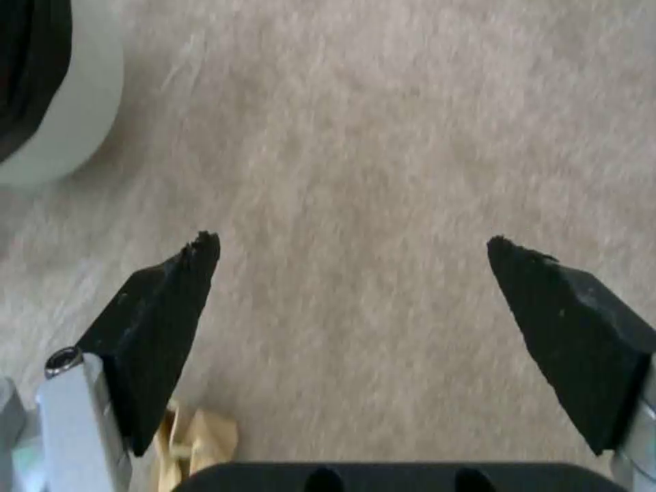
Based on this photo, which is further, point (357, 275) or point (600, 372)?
point (357, 275)

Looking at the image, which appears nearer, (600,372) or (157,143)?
(600,372)

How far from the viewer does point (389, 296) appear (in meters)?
0.327

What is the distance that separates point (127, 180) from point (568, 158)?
0.505 m

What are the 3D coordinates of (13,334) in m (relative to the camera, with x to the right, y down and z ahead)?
(-0.338, 0.070, 0.353)

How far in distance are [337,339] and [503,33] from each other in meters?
0.352

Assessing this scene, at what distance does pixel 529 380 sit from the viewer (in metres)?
0.291

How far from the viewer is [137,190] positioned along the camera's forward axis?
39.6 centimetres

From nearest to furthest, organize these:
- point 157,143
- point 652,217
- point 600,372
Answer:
1. point 600,372
2. point 652,217
3. point 157,143

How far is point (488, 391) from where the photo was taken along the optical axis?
29.2 cm

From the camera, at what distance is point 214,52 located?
1.495ft

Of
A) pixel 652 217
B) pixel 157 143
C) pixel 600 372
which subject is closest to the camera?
pixel 600 372

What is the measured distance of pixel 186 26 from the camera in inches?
18.80

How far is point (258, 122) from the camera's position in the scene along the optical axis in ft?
1.347

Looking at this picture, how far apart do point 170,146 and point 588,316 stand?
43.6 cm

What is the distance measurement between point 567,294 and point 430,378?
230 mm

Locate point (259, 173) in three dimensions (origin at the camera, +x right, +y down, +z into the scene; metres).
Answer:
(-0.081, -0.065, 0.387)

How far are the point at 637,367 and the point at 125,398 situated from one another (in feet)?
0.353

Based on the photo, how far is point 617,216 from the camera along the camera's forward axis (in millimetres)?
327

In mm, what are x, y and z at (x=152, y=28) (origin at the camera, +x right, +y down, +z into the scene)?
(-259, -242, 483)

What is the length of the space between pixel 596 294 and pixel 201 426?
25.9 cm

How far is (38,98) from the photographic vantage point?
0.650 ft
